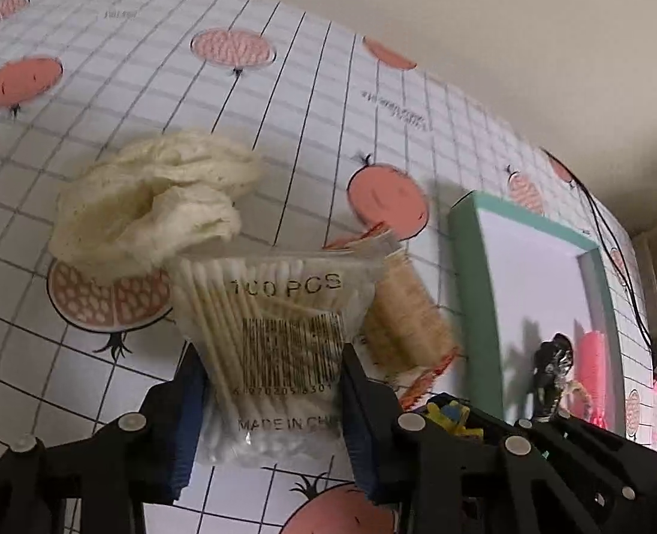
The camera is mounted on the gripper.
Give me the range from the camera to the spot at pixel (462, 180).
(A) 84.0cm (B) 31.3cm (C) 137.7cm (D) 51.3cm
B
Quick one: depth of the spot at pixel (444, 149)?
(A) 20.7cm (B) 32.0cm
B
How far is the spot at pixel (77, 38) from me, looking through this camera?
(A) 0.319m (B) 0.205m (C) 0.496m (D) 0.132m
B
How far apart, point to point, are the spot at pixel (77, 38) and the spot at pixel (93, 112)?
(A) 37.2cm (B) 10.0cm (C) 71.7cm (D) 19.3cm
B
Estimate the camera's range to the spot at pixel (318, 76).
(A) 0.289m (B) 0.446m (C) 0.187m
A
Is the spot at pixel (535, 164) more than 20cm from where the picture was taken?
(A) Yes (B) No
A
